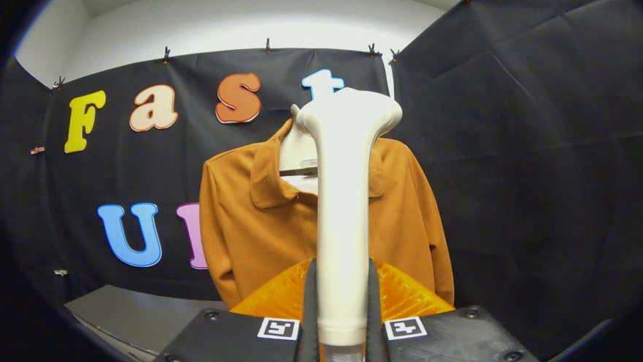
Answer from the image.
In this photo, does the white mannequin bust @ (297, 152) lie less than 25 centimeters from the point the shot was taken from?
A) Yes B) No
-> B)
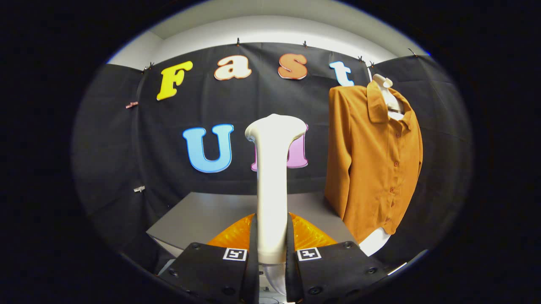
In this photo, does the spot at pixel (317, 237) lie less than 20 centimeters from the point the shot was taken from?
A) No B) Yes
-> B)
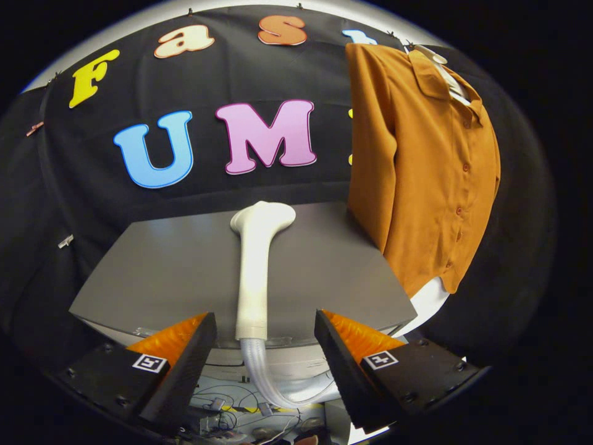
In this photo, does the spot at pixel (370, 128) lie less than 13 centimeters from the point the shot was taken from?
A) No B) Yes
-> A)
